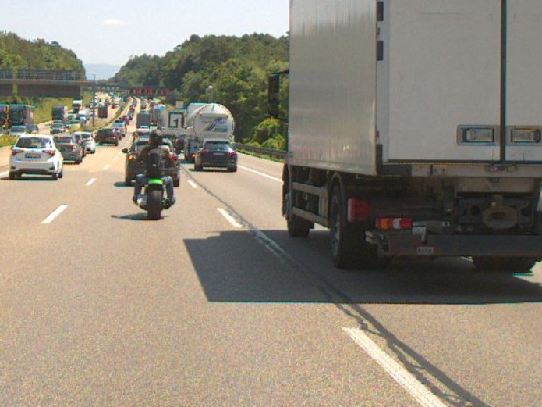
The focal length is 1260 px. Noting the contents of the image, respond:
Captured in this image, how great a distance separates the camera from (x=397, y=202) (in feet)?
47.8

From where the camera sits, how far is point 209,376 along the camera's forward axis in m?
8.30

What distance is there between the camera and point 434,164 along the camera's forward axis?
1239cm

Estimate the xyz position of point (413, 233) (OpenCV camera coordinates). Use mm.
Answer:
(1467, 291, 13180)

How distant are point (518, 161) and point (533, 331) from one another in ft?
7.81

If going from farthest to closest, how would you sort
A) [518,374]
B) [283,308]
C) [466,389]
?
[283,308] → [518,374] → [466,389]

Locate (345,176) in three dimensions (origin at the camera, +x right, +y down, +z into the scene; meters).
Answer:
(0.89, -0.31, 15.23)

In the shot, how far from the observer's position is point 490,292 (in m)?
13.2

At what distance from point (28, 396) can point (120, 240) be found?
11346 mm

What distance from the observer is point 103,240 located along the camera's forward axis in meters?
18.6

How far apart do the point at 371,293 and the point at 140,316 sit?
3065 millimetres

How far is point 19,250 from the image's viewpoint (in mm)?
16886

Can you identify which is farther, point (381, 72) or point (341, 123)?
point (341, 123)

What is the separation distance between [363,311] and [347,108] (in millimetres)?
3783

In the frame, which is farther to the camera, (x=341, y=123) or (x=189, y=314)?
(x=341, y=123)

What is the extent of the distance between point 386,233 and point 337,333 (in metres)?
3.22

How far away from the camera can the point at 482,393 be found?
314 inches

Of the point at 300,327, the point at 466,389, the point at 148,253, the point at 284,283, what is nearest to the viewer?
the point at 466,389

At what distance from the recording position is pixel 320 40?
16.9 m

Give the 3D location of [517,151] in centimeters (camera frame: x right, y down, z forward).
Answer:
(239, -49, 1247)

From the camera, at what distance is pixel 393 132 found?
40.1ft

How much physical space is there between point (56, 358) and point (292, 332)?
235 cm

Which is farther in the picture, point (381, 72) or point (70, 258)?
point (70, 258)
